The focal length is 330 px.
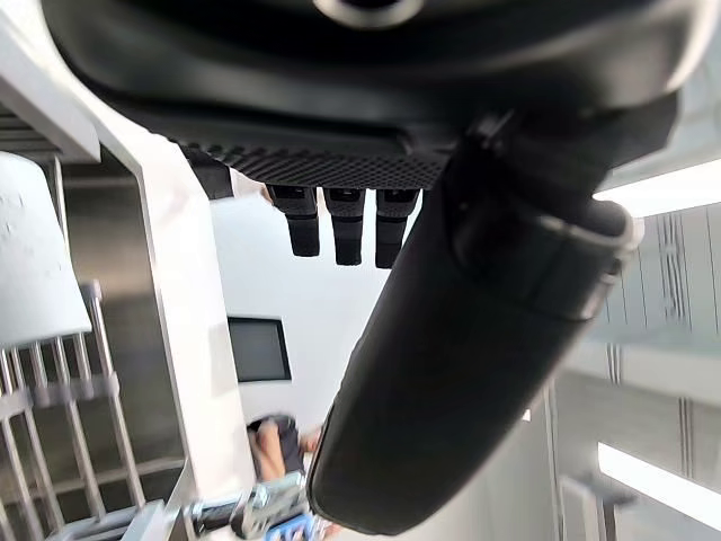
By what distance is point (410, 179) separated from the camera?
0.084m

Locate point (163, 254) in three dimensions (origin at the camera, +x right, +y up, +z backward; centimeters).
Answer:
(-31.8, 4.9, -50.1)

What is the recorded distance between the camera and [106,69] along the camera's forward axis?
4.5 cm

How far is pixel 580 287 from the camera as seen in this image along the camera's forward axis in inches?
2.05

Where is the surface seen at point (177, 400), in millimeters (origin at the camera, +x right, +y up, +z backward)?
(-253, -145, -426)

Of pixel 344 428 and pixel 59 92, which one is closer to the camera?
pixel 344 428

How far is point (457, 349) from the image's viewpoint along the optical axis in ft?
0.200

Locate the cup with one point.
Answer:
(33, 272)

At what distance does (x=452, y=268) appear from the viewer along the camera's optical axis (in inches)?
2.14

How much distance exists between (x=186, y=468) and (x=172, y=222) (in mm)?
395

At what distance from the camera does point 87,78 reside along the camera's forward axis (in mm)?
47

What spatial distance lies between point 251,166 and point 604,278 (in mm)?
78

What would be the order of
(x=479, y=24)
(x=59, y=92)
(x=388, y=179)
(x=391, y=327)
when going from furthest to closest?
(x=59, y=92)
(x=388, y=179)
(x=391, y=327)
(x=479, y=24)

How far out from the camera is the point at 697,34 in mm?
36

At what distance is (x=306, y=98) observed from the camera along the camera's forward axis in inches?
1.83

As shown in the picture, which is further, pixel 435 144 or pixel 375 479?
pixel 375 479

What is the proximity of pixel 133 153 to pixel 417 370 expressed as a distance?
496 millimetres
